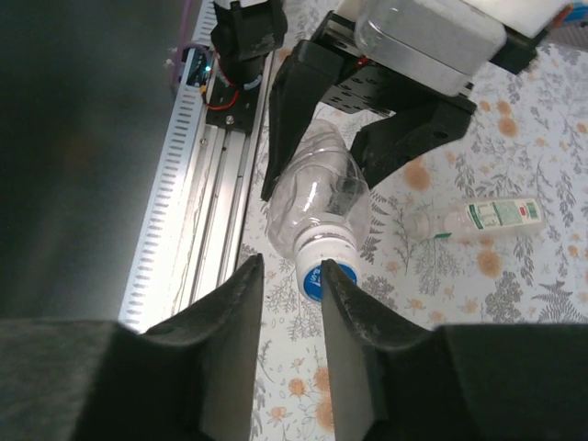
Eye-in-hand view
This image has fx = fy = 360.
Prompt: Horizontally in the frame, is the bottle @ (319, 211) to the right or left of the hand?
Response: right

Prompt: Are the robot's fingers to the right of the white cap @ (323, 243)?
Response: no

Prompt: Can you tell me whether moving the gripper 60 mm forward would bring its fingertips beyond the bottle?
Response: yes

